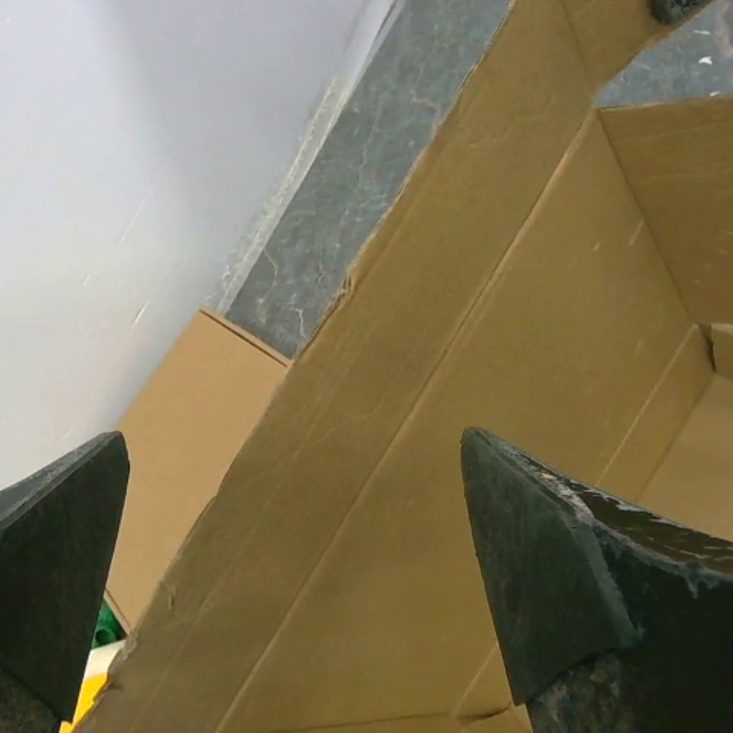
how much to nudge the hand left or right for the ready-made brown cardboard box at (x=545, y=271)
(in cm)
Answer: Right by 9.1 cm.
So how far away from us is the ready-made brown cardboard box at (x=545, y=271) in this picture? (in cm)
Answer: 20.8 cm.
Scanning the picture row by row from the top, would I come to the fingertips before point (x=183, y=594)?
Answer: Yes.
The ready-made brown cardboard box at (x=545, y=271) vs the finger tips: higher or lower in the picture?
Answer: Higher.
